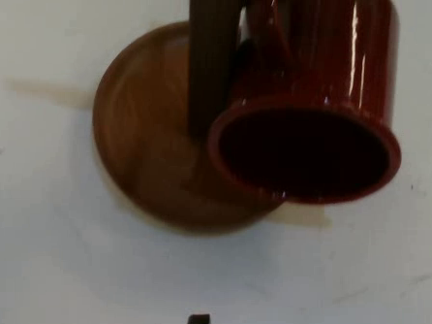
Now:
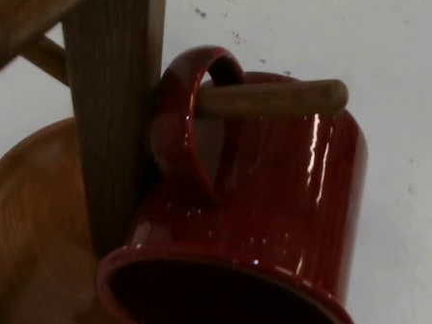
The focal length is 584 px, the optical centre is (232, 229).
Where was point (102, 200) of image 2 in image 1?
[205, 82]
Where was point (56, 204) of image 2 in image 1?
[153, 101]
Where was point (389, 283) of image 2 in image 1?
[423, 137]
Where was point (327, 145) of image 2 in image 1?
[370, 18]
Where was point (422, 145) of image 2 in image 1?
out of view
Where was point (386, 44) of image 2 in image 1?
out of view
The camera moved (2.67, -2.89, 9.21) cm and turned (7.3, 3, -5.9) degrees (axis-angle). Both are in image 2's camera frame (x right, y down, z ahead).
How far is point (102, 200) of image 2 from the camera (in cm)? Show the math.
In image 1: (205, 82)
Lens distortion: small
Corrected for the turn = (205, 82) rotated by (-7.3, -3, 5.9) degrees = (186, 155)
Shift in x = 186 - 102 = 84 px
Pixels from centre = 186 - 232 = -46 px
Depth = (focal length * move right - pixels from centre * move ahead) / shift = (584 * 2.67 - (-46) * 9.21) / 84 = (1559.28 - (-423.66)) / 84 = 1982.94 / 84 = 23.6 cm
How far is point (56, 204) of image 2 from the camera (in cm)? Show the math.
In image 1: (153, 101)
Lens distortion: small
Corrected for the turn = (153, 101) rotated by (-7.3, -3, 5.9) degrees = (133, 168)
Shift in x = 133 - 56 = 77 px
Pixels from centre = 133 - 232 = -99 px
Depth = (focal length * move right - pixels from centre * move ahead) / shift = (584 * 2.67 - (-99) * 9.21) / 77 = (1559.28 - (-911.79)) / 77 = 2471.07 / 77 = 32.1 cm
